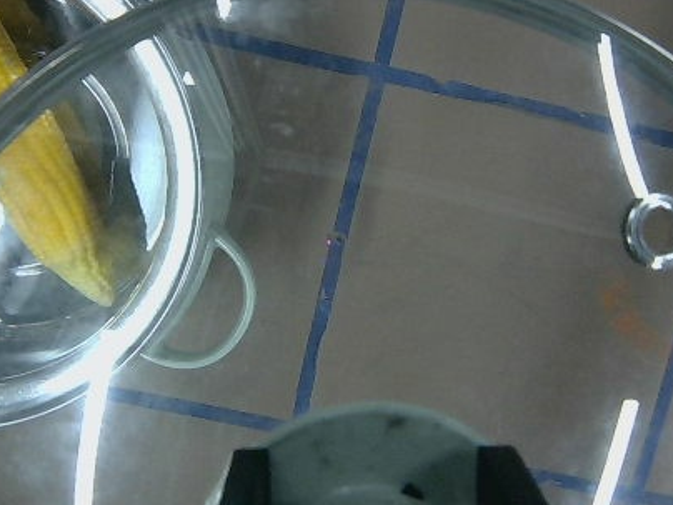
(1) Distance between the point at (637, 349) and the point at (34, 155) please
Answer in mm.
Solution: 387 millimetres
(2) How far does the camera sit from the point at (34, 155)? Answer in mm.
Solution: 329 millimetres
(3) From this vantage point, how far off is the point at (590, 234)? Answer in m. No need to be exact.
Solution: 0.48 metres
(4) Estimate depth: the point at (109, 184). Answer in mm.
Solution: 349 millimetres
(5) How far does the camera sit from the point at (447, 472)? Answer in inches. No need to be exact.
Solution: 6 inches
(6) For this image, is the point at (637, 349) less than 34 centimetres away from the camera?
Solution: No
